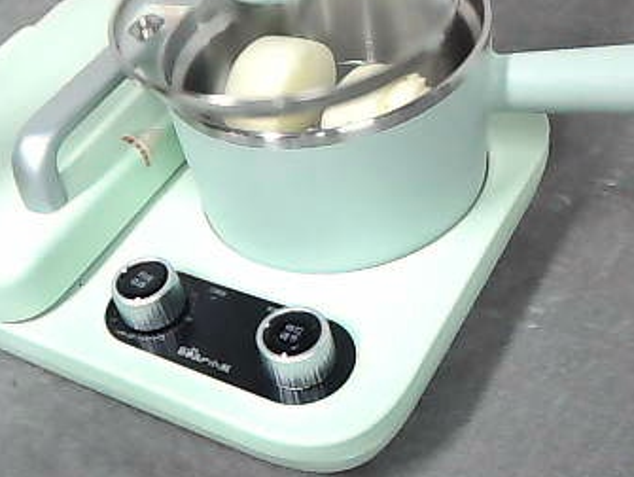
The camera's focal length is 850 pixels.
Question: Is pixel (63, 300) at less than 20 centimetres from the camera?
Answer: no

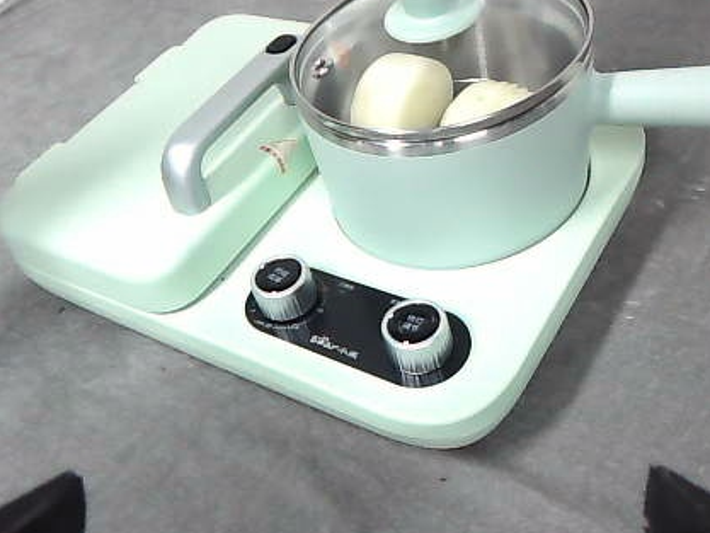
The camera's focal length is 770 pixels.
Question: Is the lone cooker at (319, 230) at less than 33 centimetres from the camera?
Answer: no

